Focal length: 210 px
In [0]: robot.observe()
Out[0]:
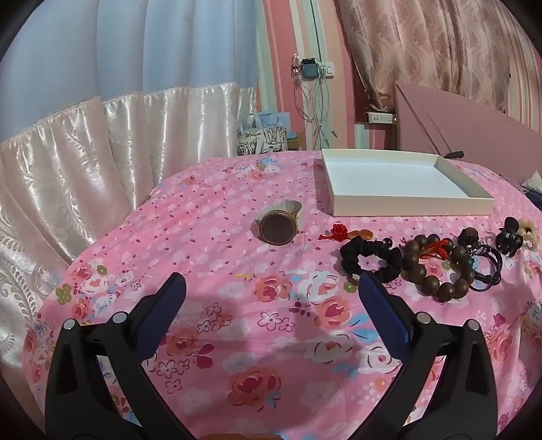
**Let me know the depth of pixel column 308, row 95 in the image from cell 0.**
Roughly 1.027 meters

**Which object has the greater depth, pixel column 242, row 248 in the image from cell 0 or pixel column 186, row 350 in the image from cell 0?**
Pixel column 242, row 248 in the image from cell 0

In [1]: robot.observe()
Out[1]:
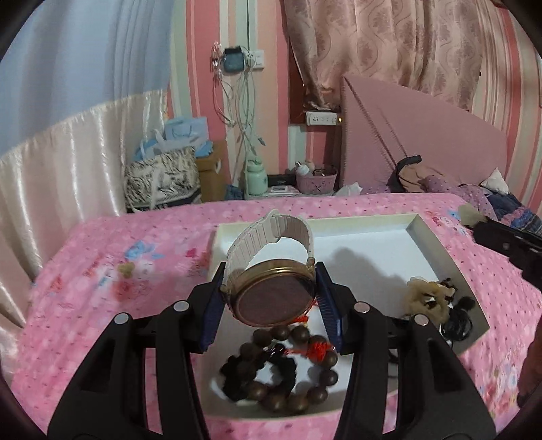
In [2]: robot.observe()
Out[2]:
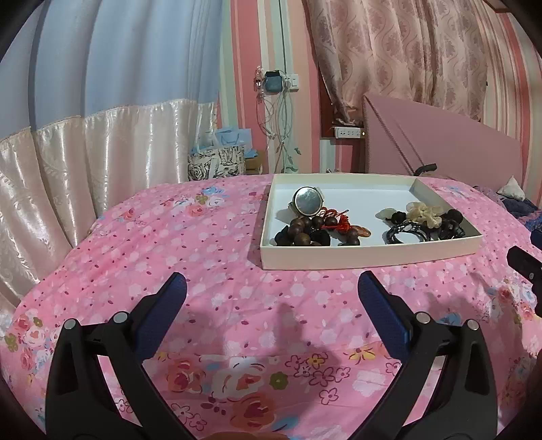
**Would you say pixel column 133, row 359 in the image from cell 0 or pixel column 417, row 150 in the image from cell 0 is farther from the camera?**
Pixel column 417, row 150 in the image from cell 0

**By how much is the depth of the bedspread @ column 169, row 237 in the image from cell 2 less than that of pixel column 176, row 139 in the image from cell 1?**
0.499 meters

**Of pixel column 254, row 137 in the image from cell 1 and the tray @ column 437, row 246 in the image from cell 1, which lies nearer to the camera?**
The tray @ column 437, row 246 in the image from cell 1

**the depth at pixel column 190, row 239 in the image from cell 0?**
Roughly 0.260 meters

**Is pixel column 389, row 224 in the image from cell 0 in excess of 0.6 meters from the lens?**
No

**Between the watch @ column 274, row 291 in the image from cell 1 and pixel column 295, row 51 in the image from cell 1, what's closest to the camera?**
The watch @ column 274, row 291 in the image from cell 1

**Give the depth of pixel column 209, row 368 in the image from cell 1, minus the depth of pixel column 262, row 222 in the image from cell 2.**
-0.179 meters

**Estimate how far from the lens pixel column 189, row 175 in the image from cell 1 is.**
Roughly 0.602 meters

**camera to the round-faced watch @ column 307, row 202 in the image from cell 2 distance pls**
Roughly 0.292 meters

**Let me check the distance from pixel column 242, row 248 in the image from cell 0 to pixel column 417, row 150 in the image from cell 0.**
Roughly 1.149 meters

